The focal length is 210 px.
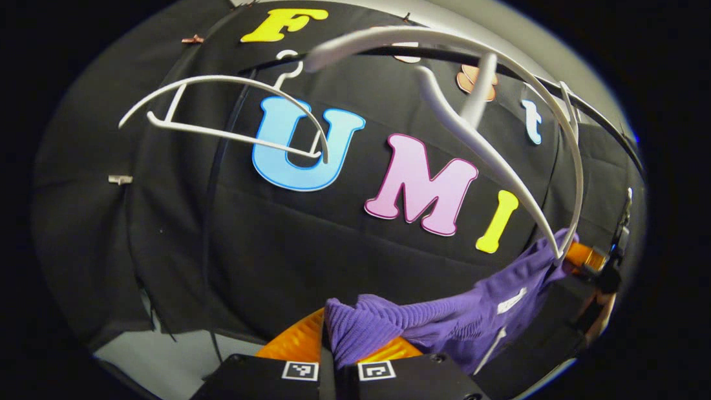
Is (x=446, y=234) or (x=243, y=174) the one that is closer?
(x=243, y=174)

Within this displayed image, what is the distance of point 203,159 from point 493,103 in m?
1.129

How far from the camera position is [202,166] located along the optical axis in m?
0.543

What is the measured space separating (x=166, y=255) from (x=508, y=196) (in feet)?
4.621

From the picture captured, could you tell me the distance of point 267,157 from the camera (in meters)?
0.553

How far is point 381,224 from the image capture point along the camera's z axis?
613 millimetres

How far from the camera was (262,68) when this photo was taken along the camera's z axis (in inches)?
11.16

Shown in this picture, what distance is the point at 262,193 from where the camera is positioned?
562mm

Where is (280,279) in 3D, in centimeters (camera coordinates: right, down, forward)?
(-23.9, 29.2, 59.3)

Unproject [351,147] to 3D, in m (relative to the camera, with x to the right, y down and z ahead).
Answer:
(-0.008, -0.176, 0.586)

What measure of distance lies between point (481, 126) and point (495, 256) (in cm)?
57.4

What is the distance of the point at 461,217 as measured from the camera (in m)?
0.653

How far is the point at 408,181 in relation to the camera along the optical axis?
0.616 metres

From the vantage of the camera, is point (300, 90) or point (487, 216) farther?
point (487, 216)

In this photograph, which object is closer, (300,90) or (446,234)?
(300,90)

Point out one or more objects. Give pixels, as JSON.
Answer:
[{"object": "black rail", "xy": [595, 115]}, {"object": "white hanger", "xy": [498, 151]}, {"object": "purple knit garment", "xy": [440, 319]}]

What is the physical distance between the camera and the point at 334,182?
589 millimetres

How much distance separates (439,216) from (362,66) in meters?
0.620
